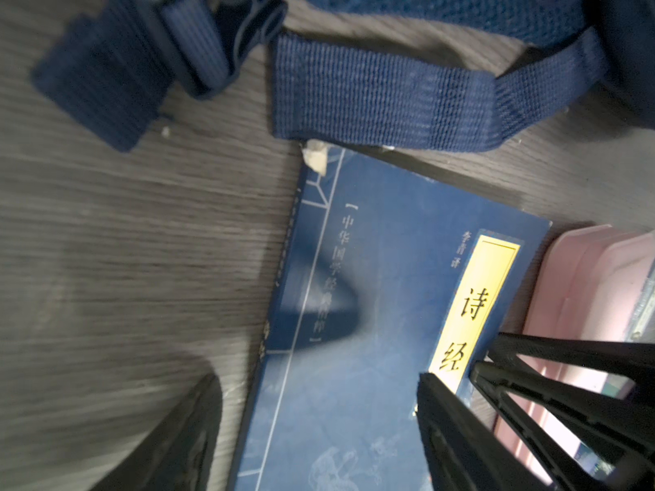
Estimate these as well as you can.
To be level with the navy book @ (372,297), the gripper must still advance 18 mm.
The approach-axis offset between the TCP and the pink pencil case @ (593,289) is 59 mm.
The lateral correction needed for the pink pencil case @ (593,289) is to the right.
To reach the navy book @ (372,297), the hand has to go right.
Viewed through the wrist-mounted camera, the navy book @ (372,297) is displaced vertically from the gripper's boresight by 24 mm up.
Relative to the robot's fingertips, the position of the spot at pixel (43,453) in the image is lower.
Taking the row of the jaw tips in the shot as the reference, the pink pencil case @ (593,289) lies above it.
